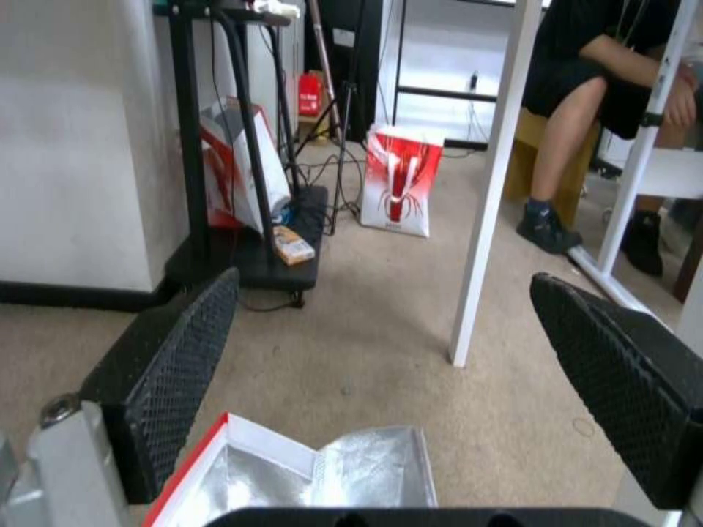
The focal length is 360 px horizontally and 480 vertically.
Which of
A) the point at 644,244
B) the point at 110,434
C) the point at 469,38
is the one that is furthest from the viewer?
the point at 469,38

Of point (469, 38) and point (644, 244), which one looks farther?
point (469, 38)

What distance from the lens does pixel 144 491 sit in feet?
0.234

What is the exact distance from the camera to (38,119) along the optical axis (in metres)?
0.791

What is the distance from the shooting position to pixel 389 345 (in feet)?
3.164

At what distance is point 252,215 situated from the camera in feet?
3.625

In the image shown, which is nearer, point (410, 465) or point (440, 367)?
point (410, 465)

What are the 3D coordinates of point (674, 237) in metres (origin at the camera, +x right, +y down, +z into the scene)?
(1.439, -0.099, 1.580)

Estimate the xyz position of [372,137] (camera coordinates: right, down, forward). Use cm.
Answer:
(7.4, -38.6, 142.8)

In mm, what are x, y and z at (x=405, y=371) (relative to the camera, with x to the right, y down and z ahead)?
(128, 196, 886)

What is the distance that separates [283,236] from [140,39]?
0.540 metres

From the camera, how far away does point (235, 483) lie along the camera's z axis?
363 mm

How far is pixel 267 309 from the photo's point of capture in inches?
40.54

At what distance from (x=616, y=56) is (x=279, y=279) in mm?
1343

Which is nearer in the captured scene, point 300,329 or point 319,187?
point 300,329

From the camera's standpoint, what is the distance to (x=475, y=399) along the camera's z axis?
82.8cm

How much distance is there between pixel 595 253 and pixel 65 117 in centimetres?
189.8

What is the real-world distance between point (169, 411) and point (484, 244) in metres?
0.777

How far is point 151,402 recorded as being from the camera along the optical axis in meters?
0.070

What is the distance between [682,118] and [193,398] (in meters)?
1.564

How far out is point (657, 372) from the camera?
0.076 m

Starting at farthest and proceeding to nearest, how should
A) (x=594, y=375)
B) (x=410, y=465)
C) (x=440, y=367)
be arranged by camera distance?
(x=440, y=367) → (x=410, y=465) → (x=594, y=375)

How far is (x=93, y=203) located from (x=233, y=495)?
2.526ft
